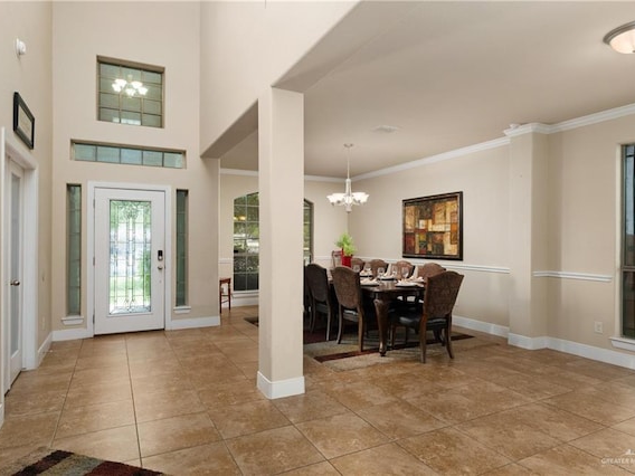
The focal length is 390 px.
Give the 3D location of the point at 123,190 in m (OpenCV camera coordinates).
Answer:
(-2.66, -0.65, 5.22)

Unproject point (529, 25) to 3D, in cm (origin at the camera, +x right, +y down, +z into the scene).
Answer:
(138, -139, 256)

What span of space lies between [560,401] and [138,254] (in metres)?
5.10

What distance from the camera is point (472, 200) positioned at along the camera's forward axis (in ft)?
19.2

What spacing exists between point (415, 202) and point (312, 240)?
8.43 feet

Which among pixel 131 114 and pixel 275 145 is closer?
pixel 275 145

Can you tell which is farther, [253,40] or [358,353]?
[358,353]

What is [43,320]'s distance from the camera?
427 cm

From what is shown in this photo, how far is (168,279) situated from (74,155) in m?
2.04

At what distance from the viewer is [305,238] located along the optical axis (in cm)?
857

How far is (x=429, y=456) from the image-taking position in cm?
230

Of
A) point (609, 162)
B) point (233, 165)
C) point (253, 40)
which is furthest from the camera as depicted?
point (233, 165)

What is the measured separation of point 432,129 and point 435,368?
2855 millimetres

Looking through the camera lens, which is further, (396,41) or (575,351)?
(575,351)

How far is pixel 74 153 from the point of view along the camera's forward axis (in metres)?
5.00

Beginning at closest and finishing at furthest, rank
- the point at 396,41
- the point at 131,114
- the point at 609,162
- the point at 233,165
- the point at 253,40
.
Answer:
1. the point at 396,41
2. the point at 253,40
3. the point at 609,162
4. the point at 131,114
5. the point at 233,165

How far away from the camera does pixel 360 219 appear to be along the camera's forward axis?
332 inches

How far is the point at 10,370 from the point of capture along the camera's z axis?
10.6ft

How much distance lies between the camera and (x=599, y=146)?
4.36 m

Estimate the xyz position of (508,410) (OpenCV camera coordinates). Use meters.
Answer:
(1.44, 1.31, 2.96)

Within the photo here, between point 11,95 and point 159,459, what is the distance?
288 centimetres

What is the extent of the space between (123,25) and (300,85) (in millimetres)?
3734

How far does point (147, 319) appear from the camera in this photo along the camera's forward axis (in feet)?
17.7
